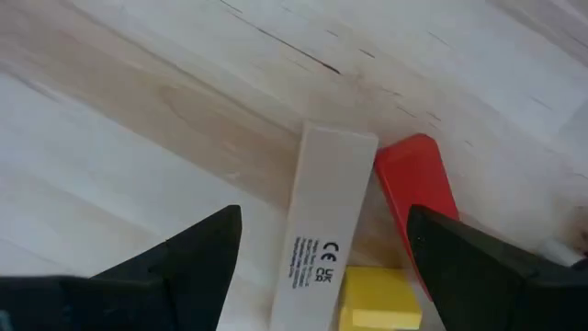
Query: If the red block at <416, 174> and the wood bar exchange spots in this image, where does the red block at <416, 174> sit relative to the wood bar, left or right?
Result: left
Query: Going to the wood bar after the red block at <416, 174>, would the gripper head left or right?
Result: left
